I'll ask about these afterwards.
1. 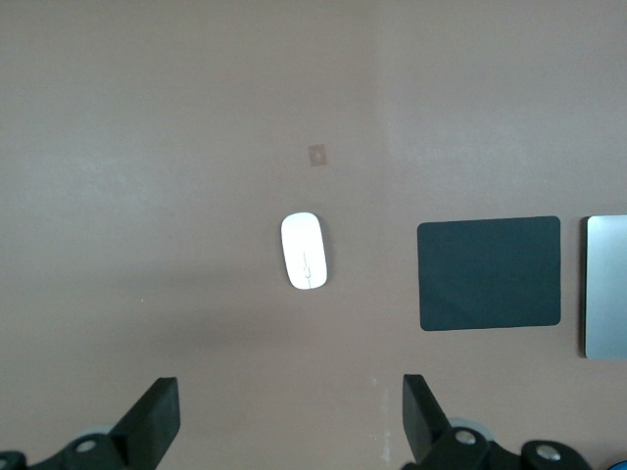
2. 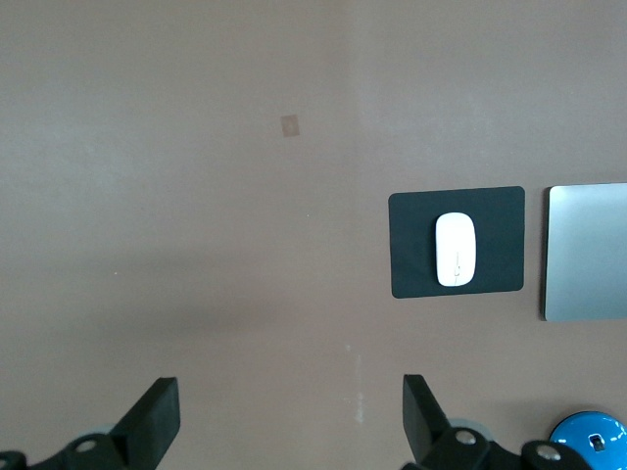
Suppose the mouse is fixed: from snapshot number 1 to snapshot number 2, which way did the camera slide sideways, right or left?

left

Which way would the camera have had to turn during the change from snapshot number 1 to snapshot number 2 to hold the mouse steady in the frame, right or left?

right

